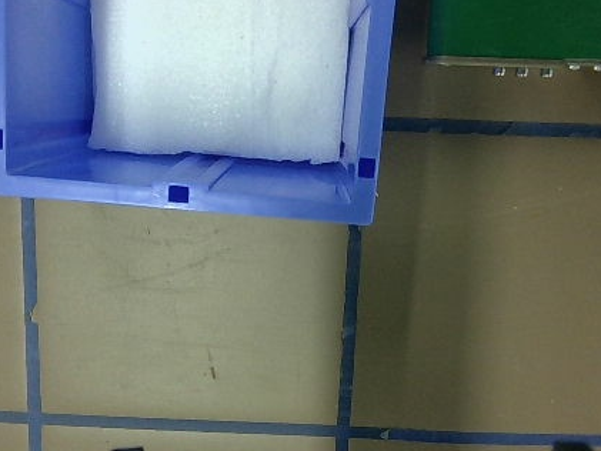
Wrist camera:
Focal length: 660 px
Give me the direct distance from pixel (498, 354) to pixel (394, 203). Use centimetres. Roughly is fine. Around 14 cm, point to point.
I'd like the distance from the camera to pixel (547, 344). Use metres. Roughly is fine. It's 0.50 m away.
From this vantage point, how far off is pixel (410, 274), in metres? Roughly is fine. Looks like 0.49 m.
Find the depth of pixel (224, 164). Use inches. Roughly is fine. Maybe 17 in.
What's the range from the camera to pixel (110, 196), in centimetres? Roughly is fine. 34 cm, roughly.
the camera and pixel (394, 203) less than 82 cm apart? yep
